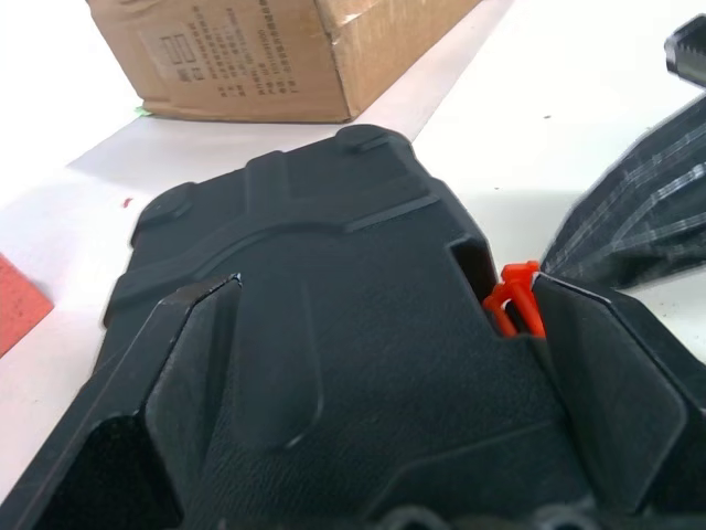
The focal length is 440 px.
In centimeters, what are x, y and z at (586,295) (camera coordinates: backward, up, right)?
(-8.3, -0.5, 4.4)

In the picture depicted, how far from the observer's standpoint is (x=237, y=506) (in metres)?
0.08

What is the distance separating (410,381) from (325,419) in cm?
1.9

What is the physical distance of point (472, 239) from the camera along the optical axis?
4.72 inches

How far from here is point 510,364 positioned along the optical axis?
3.58 inches

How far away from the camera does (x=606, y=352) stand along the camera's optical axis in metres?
0.07

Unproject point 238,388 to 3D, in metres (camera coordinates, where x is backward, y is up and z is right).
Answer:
(-0.096, -0.027, -0.026)

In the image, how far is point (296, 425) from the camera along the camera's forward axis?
0.09 m

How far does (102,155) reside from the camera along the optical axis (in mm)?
434

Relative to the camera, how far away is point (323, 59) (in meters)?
0.32

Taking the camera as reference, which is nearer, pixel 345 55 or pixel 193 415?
pixel 193 415

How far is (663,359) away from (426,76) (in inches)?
13.96

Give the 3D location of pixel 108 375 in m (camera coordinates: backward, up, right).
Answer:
(-0.064, -0.016, -0.036)

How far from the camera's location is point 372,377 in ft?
0.30

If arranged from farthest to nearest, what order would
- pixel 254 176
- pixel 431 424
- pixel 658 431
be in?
pixel 254 176
pixel 431 424
pixel 658 431

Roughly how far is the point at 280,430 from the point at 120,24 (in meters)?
0.45

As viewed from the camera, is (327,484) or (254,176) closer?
(327,484)

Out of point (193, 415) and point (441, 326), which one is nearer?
point (193, 415)

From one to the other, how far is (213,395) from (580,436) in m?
0.07

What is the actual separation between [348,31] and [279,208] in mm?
220

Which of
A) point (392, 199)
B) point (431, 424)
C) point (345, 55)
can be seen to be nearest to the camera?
point (431, 424)

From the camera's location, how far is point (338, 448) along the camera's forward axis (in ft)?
0.27

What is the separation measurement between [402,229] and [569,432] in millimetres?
66
